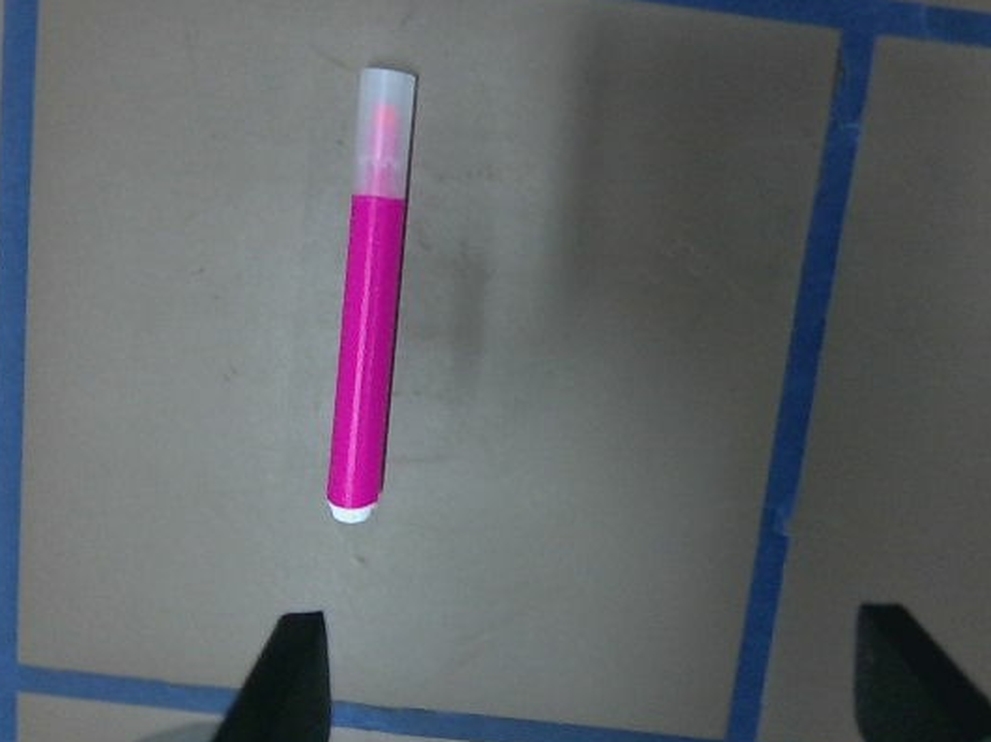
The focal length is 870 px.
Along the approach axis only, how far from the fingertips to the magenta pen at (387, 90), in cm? Around 10.1 centimeters to go.
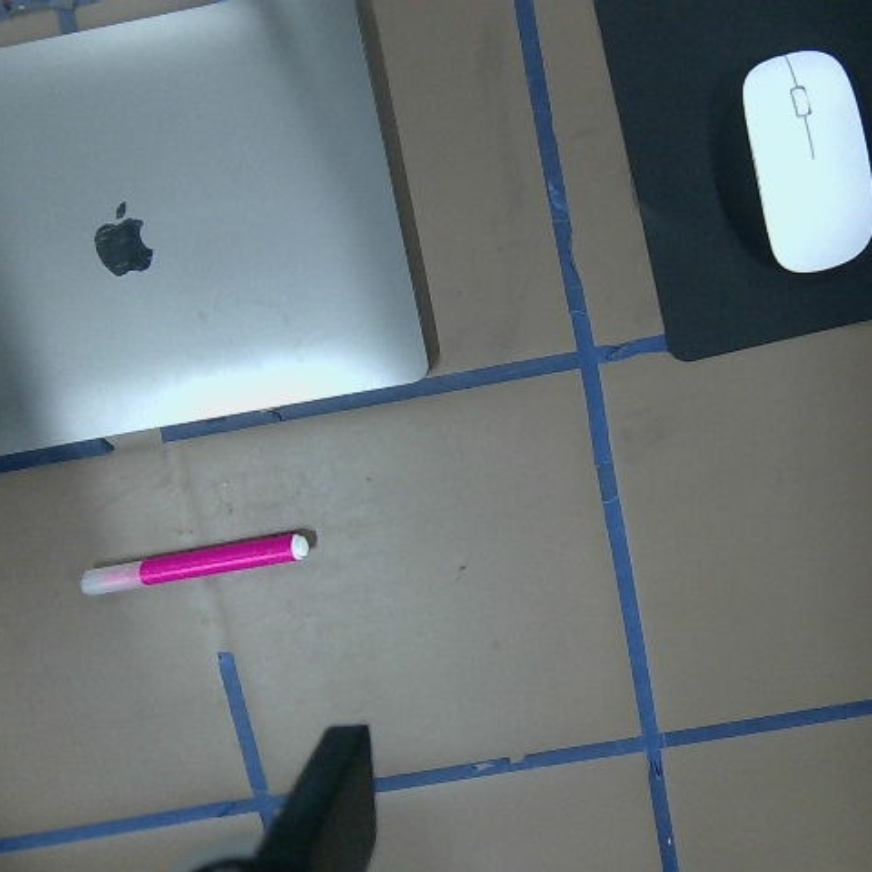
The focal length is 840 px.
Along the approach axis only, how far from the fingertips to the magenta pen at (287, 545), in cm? Around 32.5 centimeters to go.
